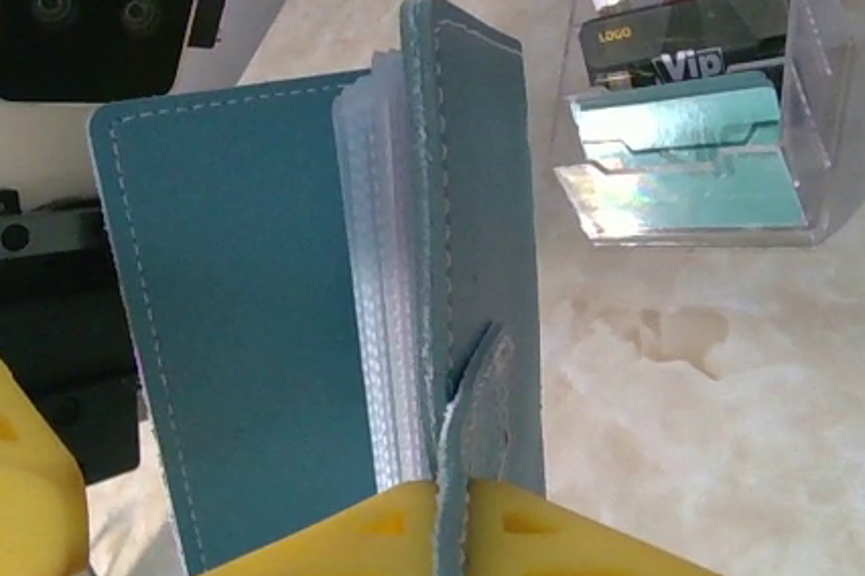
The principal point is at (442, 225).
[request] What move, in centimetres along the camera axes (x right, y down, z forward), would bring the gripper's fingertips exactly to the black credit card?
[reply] 10.8, -11.0, 21.4
